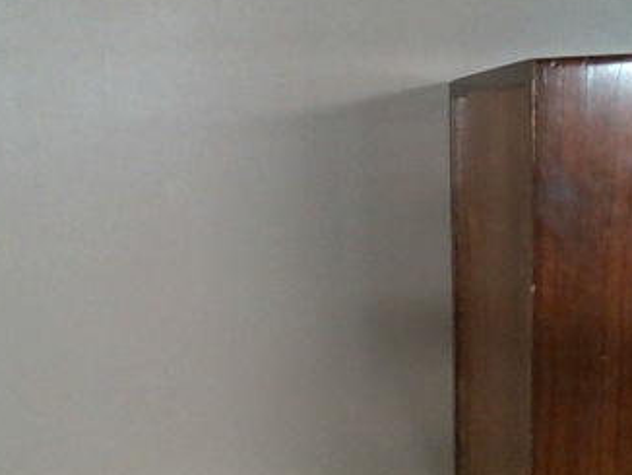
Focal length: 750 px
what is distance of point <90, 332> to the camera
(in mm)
About 601 mm.
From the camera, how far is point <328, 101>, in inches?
22.7 in, roughly.
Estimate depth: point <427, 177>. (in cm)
Looks like 58.6 cm.
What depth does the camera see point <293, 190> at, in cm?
Its depth is about 58.7 cm.
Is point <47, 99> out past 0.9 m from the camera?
no
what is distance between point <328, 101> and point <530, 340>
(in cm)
About 26.4 cm apart.
